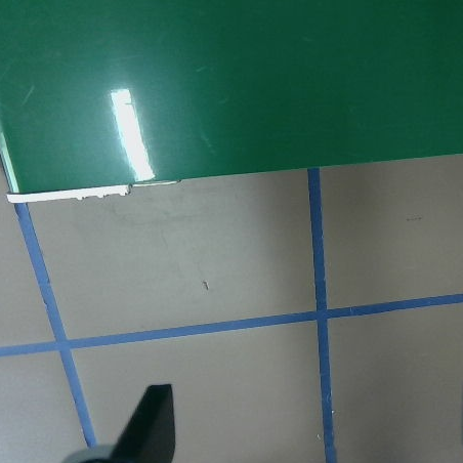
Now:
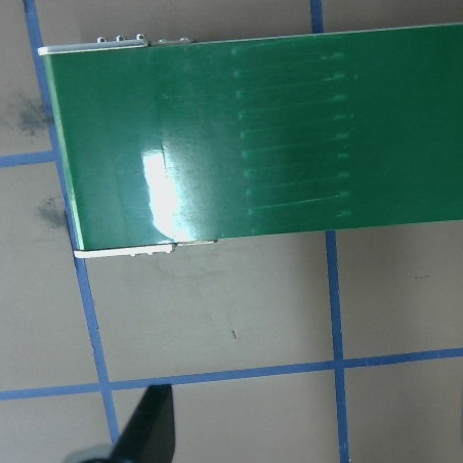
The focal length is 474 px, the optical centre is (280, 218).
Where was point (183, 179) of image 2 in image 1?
[133, 107]
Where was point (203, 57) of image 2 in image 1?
out of view
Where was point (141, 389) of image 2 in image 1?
[104, 346]
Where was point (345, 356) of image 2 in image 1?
[329, 306]
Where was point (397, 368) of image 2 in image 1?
[385, 317]
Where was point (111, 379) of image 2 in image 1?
[69, 337]
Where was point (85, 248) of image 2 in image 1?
[20, 190]
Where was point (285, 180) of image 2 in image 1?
[261, 106]
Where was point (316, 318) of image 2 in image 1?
[297, 265]
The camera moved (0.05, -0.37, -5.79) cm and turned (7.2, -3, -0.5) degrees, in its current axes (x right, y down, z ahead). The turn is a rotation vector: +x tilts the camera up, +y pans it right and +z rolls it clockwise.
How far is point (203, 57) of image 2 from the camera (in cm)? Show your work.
In image 1: out of view, so can't triangulate
Depth by eye ≈ 35.0 cm
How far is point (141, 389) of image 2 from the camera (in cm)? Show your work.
In image 1: (104, 346)
Lens distortion: small
Without the rotation = (104, 346) rotated by (-7.2, 3, 0.5) degrees = (124, 408)
Parallax in y = 408 − 389 = 19 px
Pixels from centre = 408 − 218 = 190 px
Depth = (focal length × move down − pixels from centre × move ahead) ÷ parallax = (474 × (-0.37) − 190 × (-5.79)) ÷ 19 = (-175.38 − (-1100.1)) ÷ 19 = 924.72 ÷ 19 = 48.7 cm
